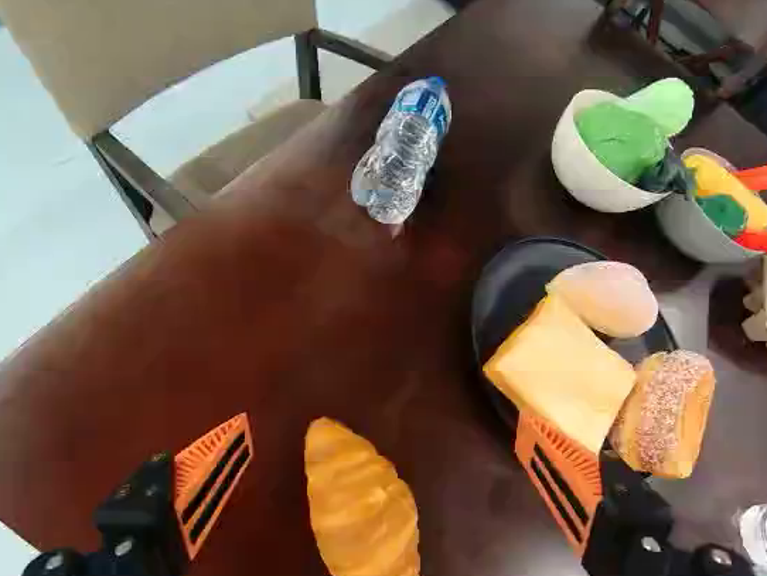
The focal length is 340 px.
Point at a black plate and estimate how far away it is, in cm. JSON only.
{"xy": [500, 276], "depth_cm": 34.2}
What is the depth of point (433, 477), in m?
0.26
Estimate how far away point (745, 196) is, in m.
0.41
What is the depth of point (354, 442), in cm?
22.9
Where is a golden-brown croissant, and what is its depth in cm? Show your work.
Pixel: (364, 531)
Endpoints: (314, 537), (418, 526)
Apparent size = sqrt((418 - 314)**2 + (537 - 526)**2) = 105 px
True size ~ 6.5 cm
Depth = focal length * true size / apparent size = 340 * 6.5 / 105 = 21.0 cm
